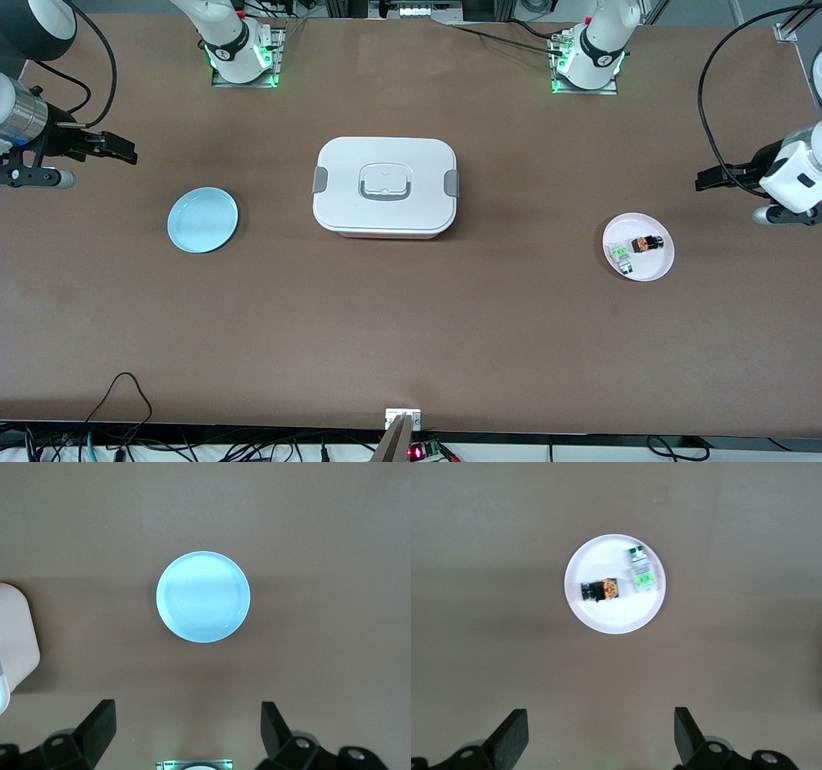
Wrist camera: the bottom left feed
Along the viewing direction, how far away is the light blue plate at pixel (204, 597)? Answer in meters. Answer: 0.501
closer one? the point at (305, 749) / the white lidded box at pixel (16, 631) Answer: point at (305, 749)
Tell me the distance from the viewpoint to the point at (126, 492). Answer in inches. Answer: 17.5
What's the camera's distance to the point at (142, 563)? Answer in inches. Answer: 19.0
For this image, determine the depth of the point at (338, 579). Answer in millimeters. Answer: 502
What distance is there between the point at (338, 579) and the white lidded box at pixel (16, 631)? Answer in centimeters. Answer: 62.1
